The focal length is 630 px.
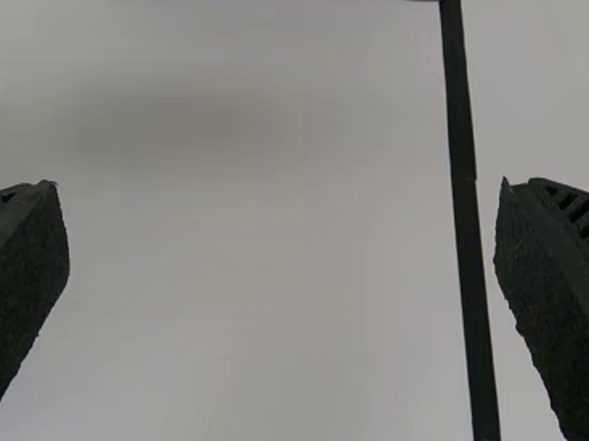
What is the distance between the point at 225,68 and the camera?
1.647 feet

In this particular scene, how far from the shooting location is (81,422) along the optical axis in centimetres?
41.7

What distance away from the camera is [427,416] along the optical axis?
411 mm

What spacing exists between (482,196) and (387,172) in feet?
0.236

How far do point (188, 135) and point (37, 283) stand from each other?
0.386 meters

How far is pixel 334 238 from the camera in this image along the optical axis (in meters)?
0.452

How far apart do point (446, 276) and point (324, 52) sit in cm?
20.4

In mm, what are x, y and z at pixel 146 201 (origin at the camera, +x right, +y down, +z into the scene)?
(-107, -15, 466)

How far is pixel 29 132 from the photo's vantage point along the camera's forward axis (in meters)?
0.487

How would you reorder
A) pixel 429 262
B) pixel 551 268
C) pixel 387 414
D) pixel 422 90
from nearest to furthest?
pixel 551 268 < pixel 387 414 < pixel 429 262 < pixel 422 90

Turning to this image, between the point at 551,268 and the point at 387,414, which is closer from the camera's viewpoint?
the point at 551,268

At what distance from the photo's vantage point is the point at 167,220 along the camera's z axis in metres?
0.460

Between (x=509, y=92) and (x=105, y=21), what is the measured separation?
1.108 feet

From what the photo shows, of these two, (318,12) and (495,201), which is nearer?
(495,201)

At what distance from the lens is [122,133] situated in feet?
1.591

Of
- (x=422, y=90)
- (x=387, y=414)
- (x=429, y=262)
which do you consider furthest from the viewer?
(x=422, y=90)

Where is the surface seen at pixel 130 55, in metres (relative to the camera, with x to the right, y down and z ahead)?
(-0.133, -0.134, 0.509)

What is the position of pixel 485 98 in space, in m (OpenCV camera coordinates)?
(0.151, -0.096, 0.486)

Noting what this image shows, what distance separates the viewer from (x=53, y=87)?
0.501 m

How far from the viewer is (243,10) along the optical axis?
521 millimetres

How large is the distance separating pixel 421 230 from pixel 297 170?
101 millimetres

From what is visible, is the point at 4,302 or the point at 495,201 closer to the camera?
the point at 4,302

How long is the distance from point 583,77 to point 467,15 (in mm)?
108
